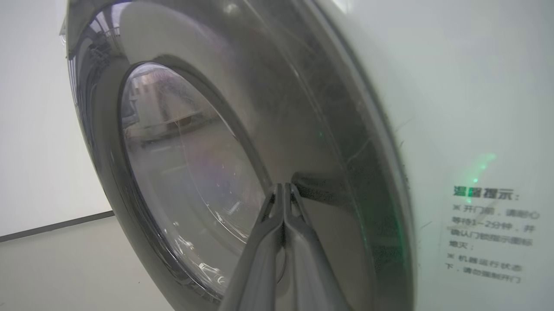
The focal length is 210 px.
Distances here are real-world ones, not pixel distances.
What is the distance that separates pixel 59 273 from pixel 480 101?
1.703 m

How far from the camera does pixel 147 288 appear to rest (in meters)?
0.835

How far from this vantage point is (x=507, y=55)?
68 millimetres

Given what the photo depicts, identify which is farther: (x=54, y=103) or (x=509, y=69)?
(x=54, y=103)

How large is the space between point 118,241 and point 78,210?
2.363 feet

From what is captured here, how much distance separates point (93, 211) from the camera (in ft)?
5.529

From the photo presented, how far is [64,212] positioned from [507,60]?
88.69 inches

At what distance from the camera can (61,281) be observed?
101.4cm

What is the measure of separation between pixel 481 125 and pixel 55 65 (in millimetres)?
2151

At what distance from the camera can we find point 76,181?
1.578m

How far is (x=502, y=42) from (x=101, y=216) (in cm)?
228.3

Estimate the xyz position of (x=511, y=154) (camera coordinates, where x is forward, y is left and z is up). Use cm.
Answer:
(7.2, -8.5, 0.7)

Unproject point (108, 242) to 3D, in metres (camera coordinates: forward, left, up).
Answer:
(1.292, 1.032, -0.437)

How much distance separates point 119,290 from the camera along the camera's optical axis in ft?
2.829

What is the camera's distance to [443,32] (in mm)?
64

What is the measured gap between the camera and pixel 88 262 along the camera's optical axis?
3.688 feet

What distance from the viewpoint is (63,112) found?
143.4 cm

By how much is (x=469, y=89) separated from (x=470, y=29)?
0.018 m

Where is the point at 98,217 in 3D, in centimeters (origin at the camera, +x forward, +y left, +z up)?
(172.5, 146.1, -36.9)
